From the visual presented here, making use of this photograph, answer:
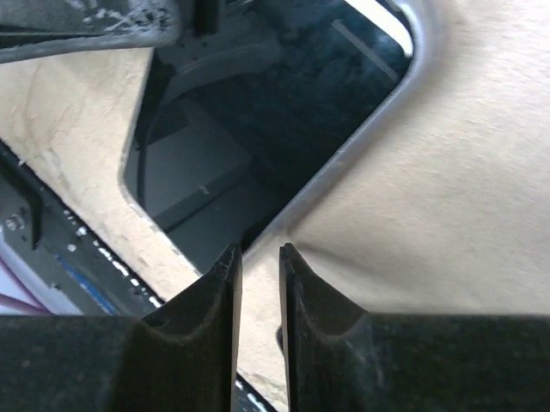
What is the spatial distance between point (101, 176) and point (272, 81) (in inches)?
5.31

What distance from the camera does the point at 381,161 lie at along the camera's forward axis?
0.117 m

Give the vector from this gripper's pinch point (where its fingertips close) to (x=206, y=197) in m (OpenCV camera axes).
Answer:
(-0.025, -0.021, 0.018)

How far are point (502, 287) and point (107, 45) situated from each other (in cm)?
13.5

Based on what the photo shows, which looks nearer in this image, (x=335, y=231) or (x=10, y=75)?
(x=335, y=231)

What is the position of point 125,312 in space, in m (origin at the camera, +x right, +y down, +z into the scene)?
(-0.114, 0.081, 0.279)

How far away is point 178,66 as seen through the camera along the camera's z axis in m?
0.139

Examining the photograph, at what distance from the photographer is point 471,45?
0.298 feet

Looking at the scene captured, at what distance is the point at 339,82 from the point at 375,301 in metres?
0.084

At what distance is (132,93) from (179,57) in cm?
3.8

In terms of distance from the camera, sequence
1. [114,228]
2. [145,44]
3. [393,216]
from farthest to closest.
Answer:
[114,228], [393,216], [145,44]

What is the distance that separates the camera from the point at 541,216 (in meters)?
0.101

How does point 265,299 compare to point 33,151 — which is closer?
point 265,299

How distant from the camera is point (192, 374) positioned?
63 mm

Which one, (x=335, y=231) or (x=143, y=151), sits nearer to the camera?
(x=335, y=231)

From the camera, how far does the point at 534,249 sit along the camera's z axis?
10.6cm

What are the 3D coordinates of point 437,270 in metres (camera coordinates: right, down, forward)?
(0.054, 0.022, 0.125)

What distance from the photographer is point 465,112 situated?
99 mm

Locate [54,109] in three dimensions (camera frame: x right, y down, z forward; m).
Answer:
(-0.122, -0.054, 0.203)

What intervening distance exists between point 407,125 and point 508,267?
52 mm

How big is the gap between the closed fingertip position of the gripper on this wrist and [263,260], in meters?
0.022

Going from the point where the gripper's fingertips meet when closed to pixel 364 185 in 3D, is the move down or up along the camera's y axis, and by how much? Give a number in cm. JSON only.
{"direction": "up", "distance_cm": 2.4}

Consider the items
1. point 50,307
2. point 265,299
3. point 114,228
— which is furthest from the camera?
point 50,307

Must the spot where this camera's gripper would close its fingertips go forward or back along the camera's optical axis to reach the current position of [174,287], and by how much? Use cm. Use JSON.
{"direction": "forward", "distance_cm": 7.8}

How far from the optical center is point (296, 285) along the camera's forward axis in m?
0.103

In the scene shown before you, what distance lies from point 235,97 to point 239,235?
0.062m

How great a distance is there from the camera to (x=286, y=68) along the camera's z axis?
117 millimetres
